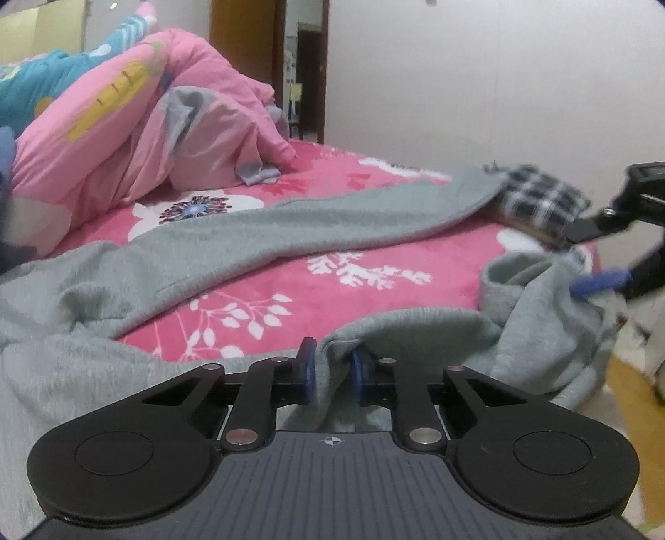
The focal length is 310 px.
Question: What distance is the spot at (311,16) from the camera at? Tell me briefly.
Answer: Around 227.9 centimeters.

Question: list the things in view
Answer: Grey garment, pink floral bedding, bunched-up pink and blue bedding, a dark checked cloth, a doorway, a pale wall and black grippers.

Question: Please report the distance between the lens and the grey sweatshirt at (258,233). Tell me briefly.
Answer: 39.4 centimeters from the camera.

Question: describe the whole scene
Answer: A grey garment is spread over a bed with pink floral bedding, and the black gripper in the foreground is at the fabric. Another black gripper with a blue tip is at the right by a bunched part of the garment. Behind are piled-up bedding, a checked cloth, a pale wall and an open doorway.

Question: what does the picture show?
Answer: A wrist-camera view of black grippers handling a grey garment on a bed with pink floral bedding.

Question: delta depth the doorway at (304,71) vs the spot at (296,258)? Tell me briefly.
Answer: 229.4 centimeters.

